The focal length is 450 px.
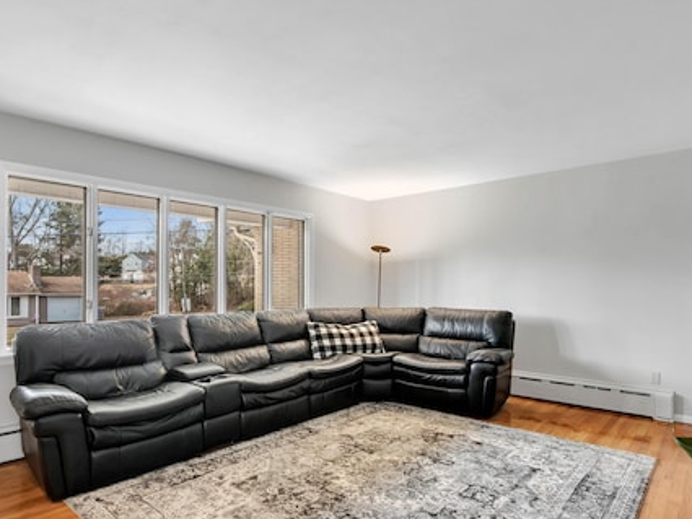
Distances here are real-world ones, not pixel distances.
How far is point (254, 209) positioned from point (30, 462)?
3.11 meters

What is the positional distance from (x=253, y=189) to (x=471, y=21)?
10.5 ft

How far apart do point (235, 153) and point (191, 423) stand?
245 cm

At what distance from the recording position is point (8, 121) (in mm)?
3074

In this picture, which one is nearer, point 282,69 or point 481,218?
point 282,69

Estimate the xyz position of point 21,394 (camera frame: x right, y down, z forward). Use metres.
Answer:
(-1.93, 0.81, 2.48)

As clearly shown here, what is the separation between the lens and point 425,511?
2.38 meters

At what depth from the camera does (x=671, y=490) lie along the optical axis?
9.16ft

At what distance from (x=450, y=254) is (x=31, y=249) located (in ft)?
14.6

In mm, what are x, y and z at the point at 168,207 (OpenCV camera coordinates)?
(-1681, -489, 4081)

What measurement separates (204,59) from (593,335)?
14.4ft

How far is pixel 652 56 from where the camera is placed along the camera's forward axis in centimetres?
252

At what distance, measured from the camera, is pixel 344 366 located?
14.0 feet

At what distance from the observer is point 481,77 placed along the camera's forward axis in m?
2.75

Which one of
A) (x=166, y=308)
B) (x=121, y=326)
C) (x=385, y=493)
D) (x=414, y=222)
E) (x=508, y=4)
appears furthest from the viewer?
(x=414, y=222)

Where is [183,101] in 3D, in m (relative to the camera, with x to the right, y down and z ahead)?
(-1.11, -1.06, 2.95)

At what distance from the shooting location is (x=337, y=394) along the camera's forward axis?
4.20 meters

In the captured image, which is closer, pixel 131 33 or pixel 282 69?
pixel 131 33

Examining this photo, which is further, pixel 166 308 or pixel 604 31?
pixel 166 308

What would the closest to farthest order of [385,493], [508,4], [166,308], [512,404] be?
[508,4] → [385,493] → [166,308] → [512,404]

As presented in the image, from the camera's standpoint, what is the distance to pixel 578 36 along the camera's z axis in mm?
2316

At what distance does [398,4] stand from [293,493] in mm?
2582

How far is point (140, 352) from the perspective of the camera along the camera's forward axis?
3293mm
